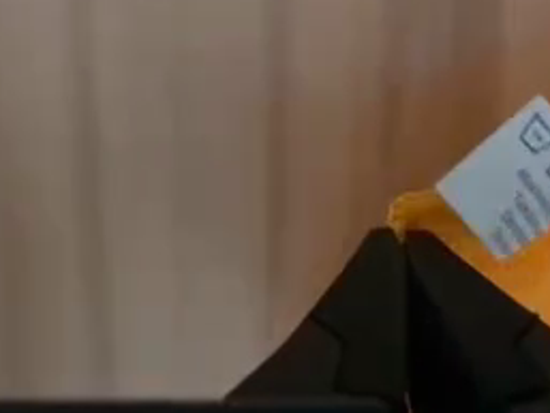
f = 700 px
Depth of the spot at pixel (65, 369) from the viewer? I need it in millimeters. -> About 155 mm.
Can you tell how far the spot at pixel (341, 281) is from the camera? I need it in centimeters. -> About 8.5 cm.
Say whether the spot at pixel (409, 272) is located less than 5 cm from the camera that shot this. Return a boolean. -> False
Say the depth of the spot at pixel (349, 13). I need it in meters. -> About 0.141 m.
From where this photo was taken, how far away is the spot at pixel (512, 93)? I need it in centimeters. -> About 14.6 cm.
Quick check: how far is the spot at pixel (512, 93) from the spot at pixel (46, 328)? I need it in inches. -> About 4.4 in.
